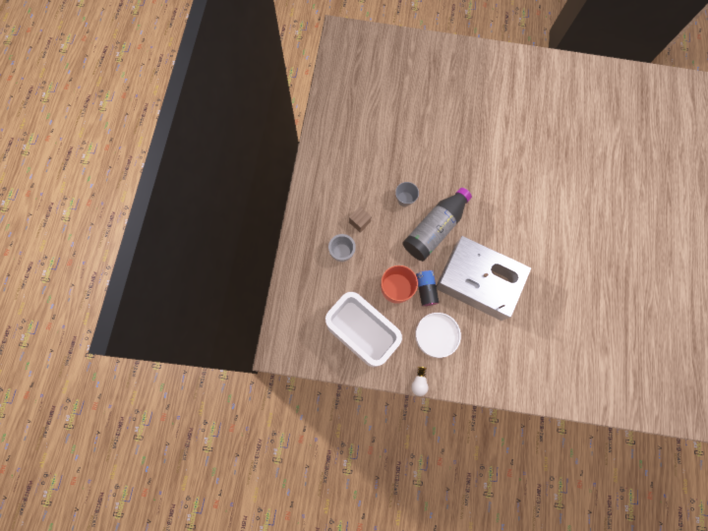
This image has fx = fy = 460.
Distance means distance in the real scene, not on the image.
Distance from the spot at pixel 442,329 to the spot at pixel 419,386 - 117mm
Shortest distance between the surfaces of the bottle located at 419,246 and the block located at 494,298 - 22mm
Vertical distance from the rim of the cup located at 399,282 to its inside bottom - 48mm
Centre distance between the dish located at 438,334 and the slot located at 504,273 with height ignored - 160mm
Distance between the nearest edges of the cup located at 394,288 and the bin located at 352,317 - 34mm
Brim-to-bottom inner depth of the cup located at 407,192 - 31mm
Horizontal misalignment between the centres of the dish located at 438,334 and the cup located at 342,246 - 239mm
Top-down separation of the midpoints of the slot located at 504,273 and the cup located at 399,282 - 194mm
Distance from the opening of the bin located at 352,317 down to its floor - 56mm
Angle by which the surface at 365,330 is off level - 0 deg
